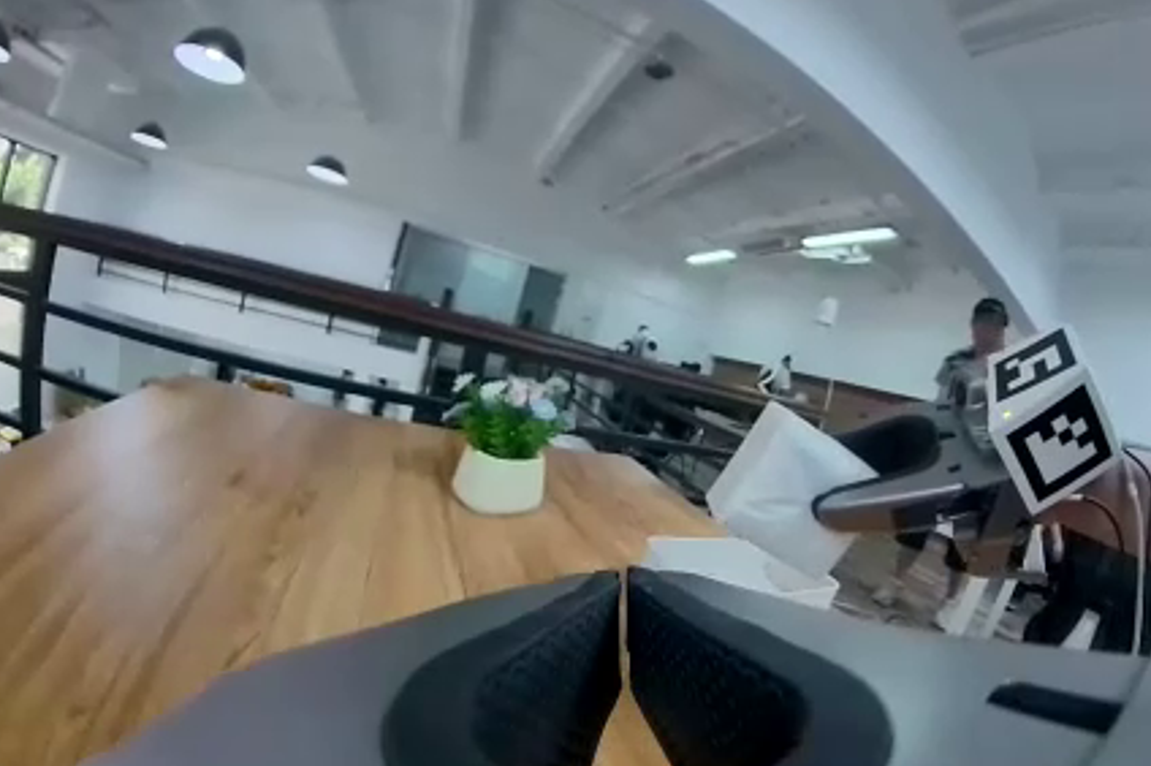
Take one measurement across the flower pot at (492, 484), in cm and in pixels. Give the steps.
Real size ≈ 12.6 cm
Edges: (454, 477), (542, 490)
Size in the image = √((542 - 454)² + (490 - 477)²) = 89 px
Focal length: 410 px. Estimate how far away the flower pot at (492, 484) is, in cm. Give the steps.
Distance from the camera = focal length × real size / size in the image = 410 × 12.6 / 89 = 58.0 cm
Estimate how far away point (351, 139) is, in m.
5.379
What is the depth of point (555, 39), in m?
3.405
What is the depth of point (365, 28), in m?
3.354
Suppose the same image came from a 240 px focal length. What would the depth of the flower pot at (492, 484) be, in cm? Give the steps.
Distance from the camera = focal length × real size / size in the image = 240 × 12.6 / 89 = 34.0 cm
